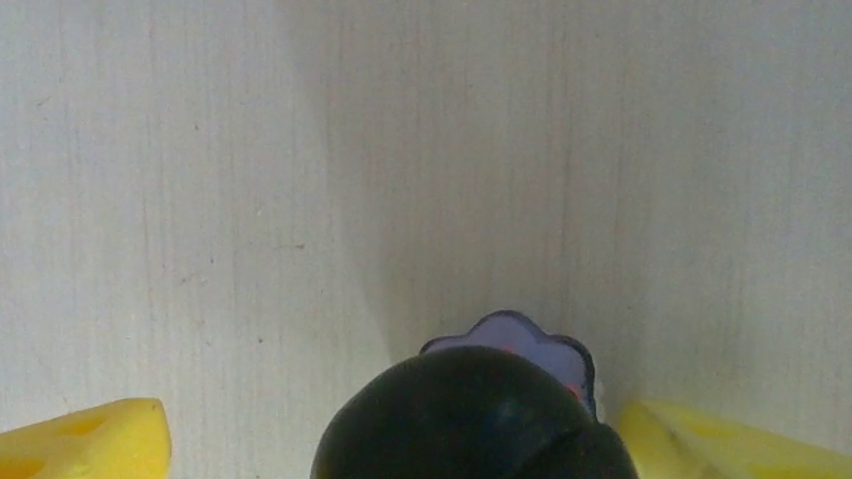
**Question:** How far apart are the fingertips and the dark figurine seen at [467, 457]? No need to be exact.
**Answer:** 0.03 metres

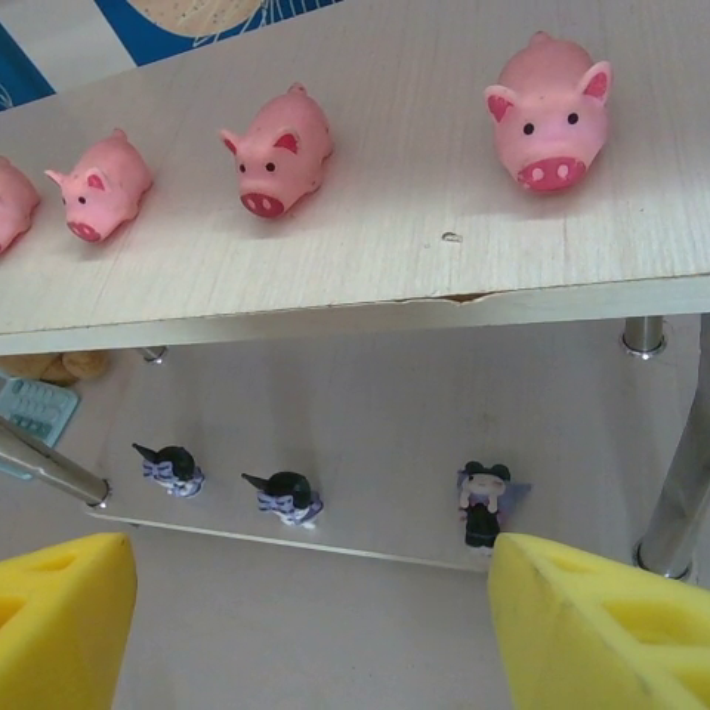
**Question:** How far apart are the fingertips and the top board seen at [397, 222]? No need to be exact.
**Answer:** 0.13 metres

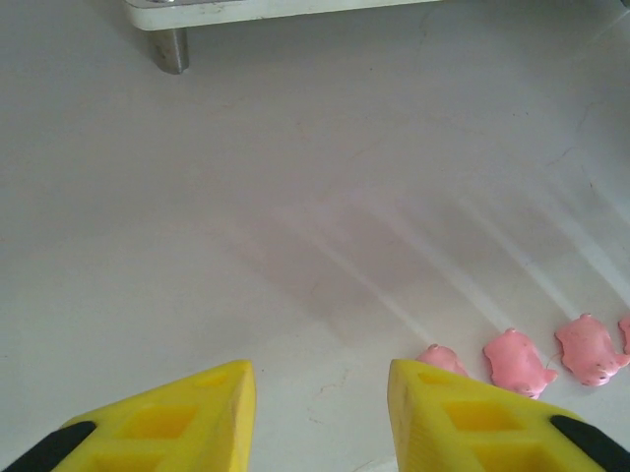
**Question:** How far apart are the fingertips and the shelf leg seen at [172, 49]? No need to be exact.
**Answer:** 0.23 metres

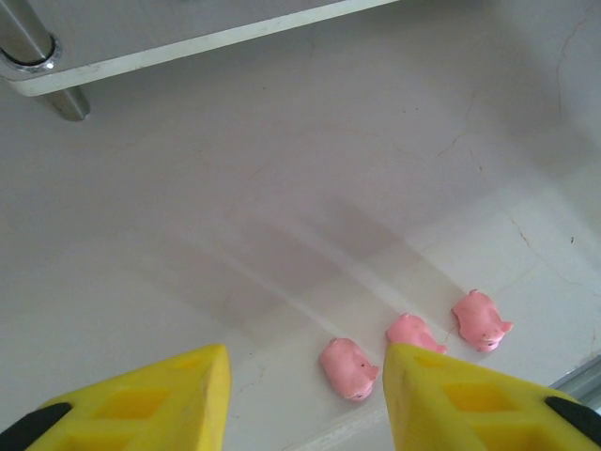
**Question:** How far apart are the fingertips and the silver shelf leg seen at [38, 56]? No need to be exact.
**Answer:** 0.22 metres

